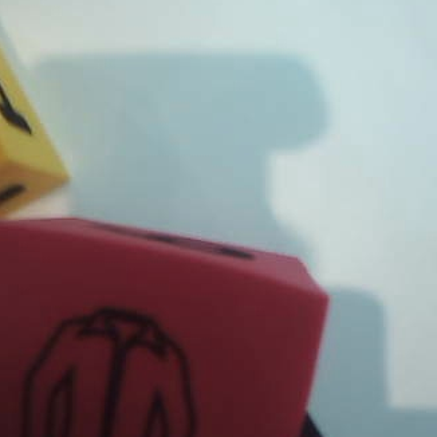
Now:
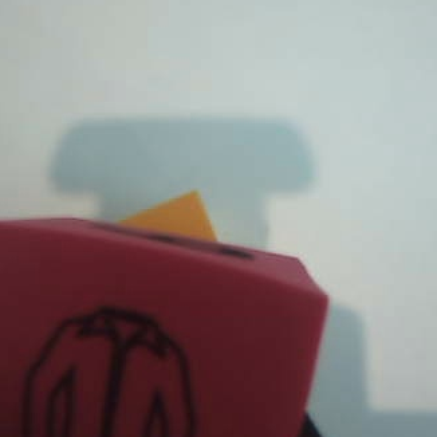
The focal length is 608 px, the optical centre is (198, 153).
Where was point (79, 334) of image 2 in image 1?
on the gripper
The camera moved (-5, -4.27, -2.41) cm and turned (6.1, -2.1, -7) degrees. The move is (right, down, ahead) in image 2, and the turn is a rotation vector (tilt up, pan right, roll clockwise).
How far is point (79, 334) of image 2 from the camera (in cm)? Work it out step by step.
Same point in image 1: it moves with the camera, so can't triangulate
Depth ≈ 8.2 cm
